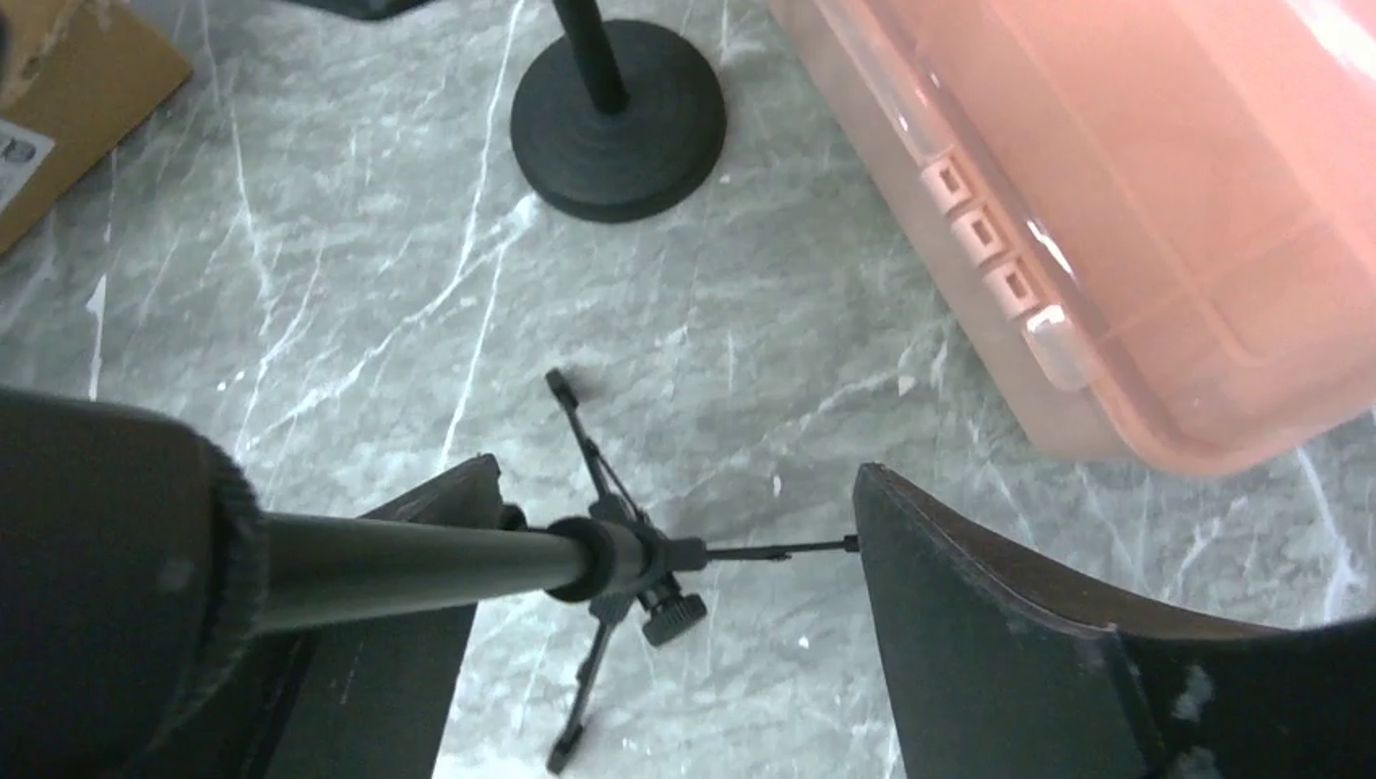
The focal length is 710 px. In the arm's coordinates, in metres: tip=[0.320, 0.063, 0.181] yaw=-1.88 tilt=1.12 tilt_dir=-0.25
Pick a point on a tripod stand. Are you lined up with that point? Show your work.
Tripod stand: pixel (675, 609)
Spot straight below the gripper: (735, 522)
Error right in the picture ≈ -0.015 m
Error up in the picture ≈ -0.033 m
Picture right, in the arm's axes = (cos(yaw), sin(yaw)) = (cos(-1.88), sin(-1.88)) = (-0.304, -0.953)
Picture up, in the arm's axes = (-sin(yaw), cos(yaw)) = (0.953, -0.304)
Move = error right × picture right + error up × picture up = -0.015 × (-0.304, -0.953) + (-0.033) × (0.953, -0.304) = (-0.027, 0.024) m
New position = tip + move = (0.320, 0.063) + (-0.027, 0.024) = (0.293, 0.087) m
Length of the move = √((-0.027)² + 0.024²) = 0.036 m
Lined up (within 0.02 m)? 0.036 ≥ 0.02, so no
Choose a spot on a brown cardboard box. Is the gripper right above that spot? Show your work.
Brown cardboard box: pixel (112, 68)
Spot straight below the gripper: (735, 522)
Error right in the picture ≈ -0.312 m
Error up in the picture ≈ 0.225 m
Picture right, in the arm's axes = (cos(yaw), sin(yaw)) = (cos(-1.88), sin(-1.88)) = (-0.304, -0.953)
Picture up, in the arm's axes = (-sin(yaw), cos(yaw)) = (0.953, -0.304)
Move = error right × picture right + error up × picture up = -0.312 × (-0.304, -0.953) + 0.225 × (0.953, -0.304) = (0.309, 0.229) m
New position = tip + move = (0.320, 0.063) + (0.309, 0.229) = (0.629, 0.292) m
Length of the move = √(0.309² + 0.229²) = 0.385 m
Lined up (within 0.02 m)? 0.385 ≥ 0.02, so no
